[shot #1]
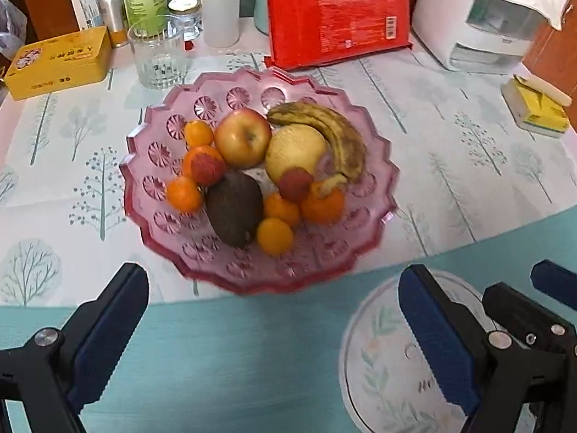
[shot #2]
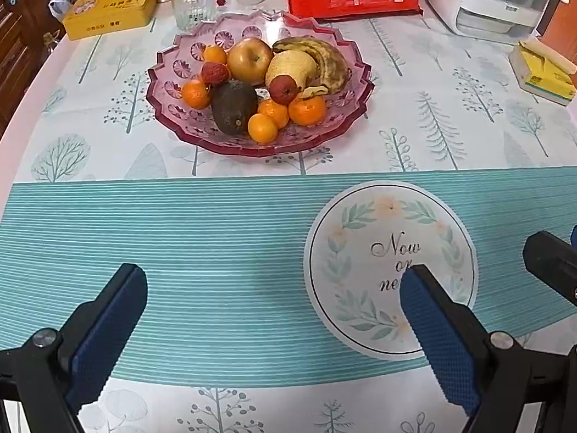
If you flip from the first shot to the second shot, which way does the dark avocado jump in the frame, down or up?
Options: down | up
up
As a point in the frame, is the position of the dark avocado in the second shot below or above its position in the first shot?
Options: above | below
above
